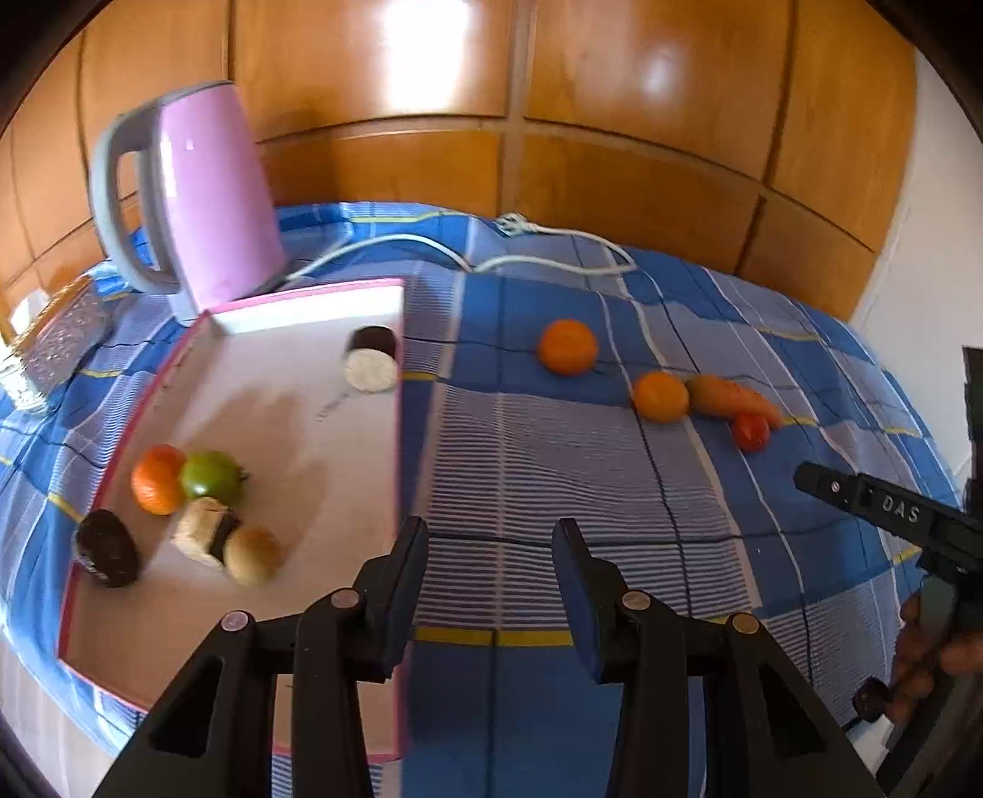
Q1. Measure the width of the orange fruit at (568, 344) from the image. Report lengths in centimetres.
A1. 4.1 cm.

Q2. Determine whether the green tomato at (213, 475) or the orange fruit at (568, 344) is closer to the camera.
A2. The green tomato.

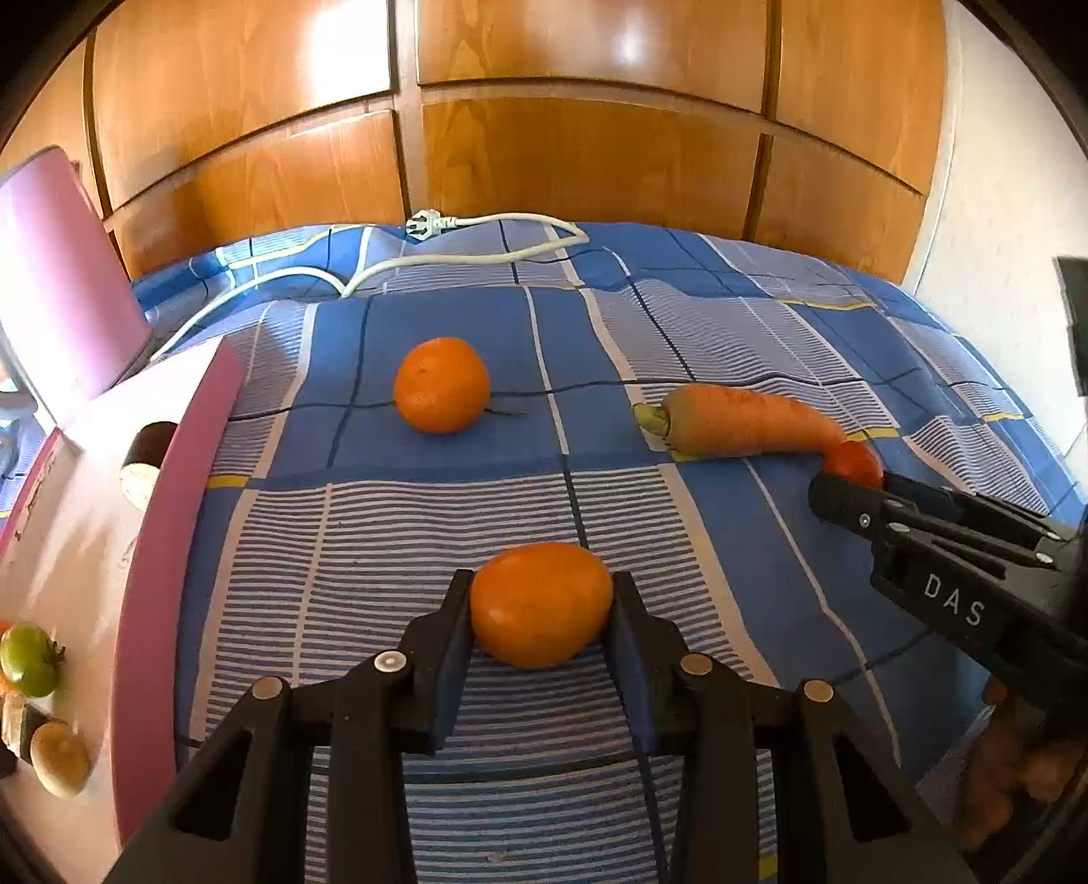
Q3. Determine whether the carrot at (700, 419) or the orange fruit at (542, 600) is closer to the camera.
A3. The orange fruit.

